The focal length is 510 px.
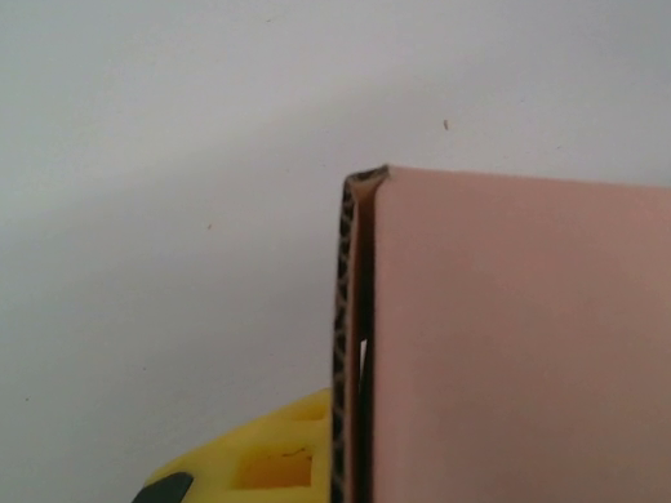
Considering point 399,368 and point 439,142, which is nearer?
point 399,368

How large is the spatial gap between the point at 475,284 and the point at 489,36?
184 millimetres

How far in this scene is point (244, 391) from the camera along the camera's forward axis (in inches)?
5.67

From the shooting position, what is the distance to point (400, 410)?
0.058 m

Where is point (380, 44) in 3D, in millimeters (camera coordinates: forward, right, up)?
(219, 20, 91)

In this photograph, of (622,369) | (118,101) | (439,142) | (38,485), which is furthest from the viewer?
(118,101)

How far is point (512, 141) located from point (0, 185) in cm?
19.1

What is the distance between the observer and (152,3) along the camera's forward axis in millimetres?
244

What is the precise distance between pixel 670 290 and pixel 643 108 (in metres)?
0.153

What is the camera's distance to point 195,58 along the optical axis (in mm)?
220

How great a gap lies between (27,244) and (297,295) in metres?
0.096

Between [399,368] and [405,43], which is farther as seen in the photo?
[405,43]

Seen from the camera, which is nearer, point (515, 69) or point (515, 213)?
point (515, 213)

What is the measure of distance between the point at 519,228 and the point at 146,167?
5.98 inches

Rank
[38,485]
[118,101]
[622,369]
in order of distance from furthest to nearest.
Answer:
[118,101]
[38,485]
[622,369]

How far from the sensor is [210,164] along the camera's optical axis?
0.188 m

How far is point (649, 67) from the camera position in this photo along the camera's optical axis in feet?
0.663

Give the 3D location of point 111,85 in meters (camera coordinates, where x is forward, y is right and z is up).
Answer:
(0.214, -0.096, 0.071)

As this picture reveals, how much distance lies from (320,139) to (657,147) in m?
0.124

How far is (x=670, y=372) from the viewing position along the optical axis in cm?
6.1

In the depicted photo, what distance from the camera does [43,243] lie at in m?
0.174

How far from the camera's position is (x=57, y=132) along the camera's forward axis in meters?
0.201

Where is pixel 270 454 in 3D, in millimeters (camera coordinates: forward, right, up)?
(73, -9, -29)
